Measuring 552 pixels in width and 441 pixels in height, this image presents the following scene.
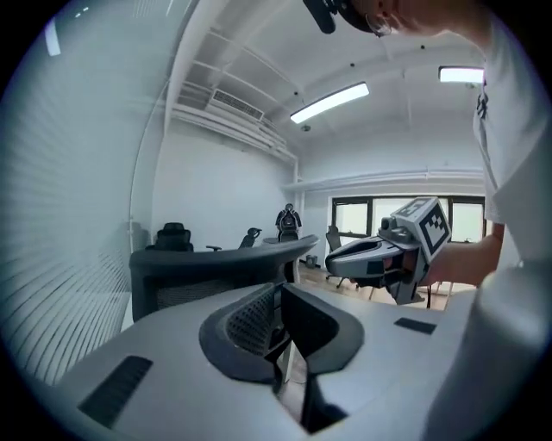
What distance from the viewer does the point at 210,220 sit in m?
2.16

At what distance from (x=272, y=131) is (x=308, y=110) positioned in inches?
42.33

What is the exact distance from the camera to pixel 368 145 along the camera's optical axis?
2.24 meters

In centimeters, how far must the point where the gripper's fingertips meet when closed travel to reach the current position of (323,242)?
324.3

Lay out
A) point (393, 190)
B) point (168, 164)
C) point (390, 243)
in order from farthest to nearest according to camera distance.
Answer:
1. point (393, 190)
2. point (168, 164)
3. point (390, 243)

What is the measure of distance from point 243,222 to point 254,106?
93.17 inches

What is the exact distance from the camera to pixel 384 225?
0.614ft

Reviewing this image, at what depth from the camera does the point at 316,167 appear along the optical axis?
310.0 cm

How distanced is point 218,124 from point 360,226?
3558 mm

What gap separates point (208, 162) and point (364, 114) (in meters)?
3.17

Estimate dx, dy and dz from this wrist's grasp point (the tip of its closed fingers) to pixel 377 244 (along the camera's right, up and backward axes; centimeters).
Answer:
(15.3, 1.5, -6.9)

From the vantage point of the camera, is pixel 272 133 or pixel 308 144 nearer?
pixel 272 133

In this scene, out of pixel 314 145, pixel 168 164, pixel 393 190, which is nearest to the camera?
pixel 168 164

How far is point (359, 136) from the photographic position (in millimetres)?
2345

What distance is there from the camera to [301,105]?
6.452 feet

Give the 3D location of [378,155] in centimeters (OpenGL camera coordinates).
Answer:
(209.2, 135.9, -214.0)

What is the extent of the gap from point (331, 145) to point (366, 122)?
0.96 meters

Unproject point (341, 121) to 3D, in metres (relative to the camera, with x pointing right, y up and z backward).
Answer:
(1.351, 2.108, -2.211)

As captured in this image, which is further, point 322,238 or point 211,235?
point 322,238

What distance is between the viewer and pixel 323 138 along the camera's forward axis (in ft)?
9.34

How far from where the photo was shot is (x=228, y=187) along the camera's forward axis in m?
2.38

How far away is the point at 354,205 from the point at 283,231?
6.100ft

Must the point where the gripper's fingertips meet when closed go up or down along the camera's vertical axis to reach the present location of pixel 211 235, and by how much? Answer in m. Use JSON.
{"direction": "down", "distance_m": 0.218}

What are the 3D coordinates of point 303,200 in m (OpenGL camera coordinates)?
(0.690, 0.549, -3.441)

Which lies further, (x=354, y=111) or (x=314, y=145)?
(x=314, y=145)

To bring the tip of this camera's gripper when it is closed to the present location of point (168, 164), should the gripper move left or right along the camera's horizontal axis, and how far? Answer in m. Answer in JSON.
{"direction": "left", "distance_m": 1.728}

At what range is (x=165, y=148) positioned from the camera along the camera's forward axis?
1.53m
